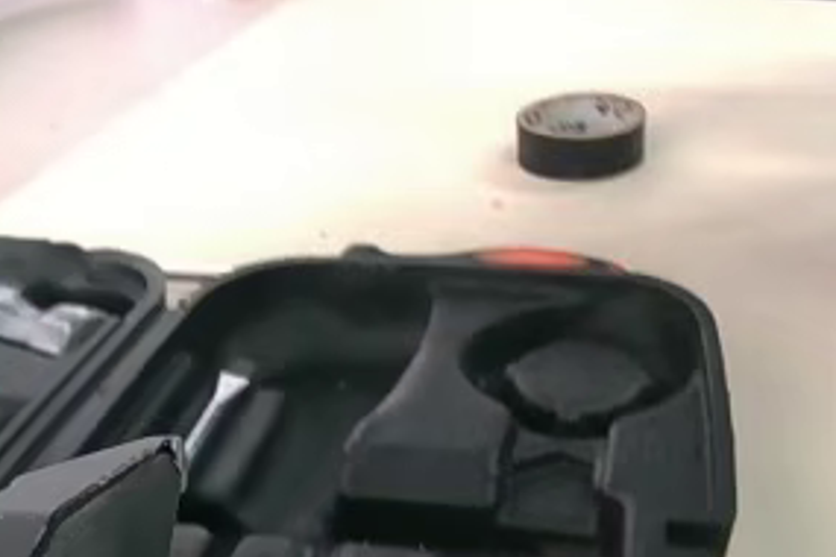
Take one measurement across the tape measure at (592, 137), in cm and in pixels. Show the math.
Physical size ≈ 4.8 cm
Endpoints: (517, 137), (643, 137)
Size in the image = 643 - 517 = 126 px
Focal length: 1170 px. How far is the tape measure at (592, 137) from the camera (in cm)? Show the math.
Depth = focal length * physical size / size in the image = 1170 * 4.8 / 126 = 44.6 cm
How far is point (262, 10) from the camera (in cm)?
70.1
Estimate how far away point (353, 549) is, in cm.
22.9
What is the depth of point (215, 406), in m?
0.286
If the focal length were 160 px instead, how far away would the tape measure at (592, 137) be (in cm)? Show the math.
Depth = focal length * physical size / size in the image = 160 * 4.8 / 126 = 6.1 cm
